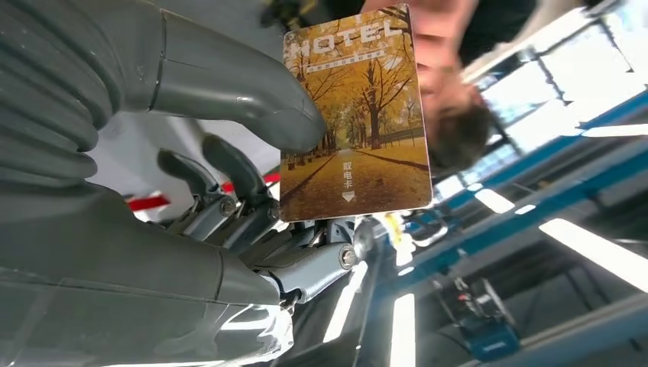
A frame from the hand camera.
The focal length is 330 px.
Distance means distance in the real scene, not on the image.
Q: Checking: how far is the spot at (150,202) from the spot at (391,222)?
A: The distance is about 1.26 meters.
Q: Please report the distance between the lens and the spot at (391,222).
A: Roughly 1.90 meters from the viewpoint.
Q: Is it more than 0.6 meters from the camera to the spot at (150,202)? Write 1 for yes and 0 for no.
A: 1
